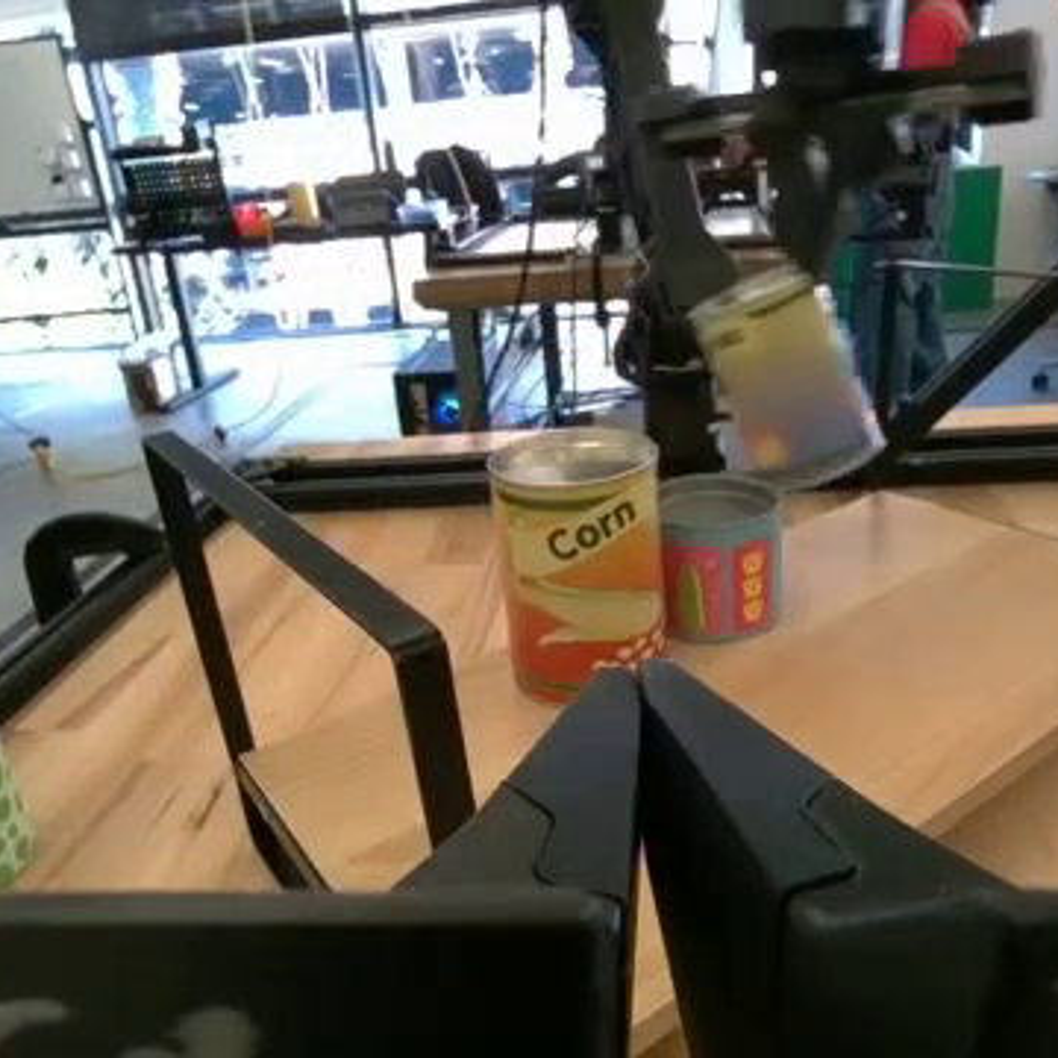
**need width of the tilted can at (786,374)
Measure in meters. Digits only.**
0.061

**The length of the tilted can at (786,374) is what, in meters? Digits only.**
0.109

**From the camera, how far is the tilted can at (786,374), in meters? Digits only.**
0.465

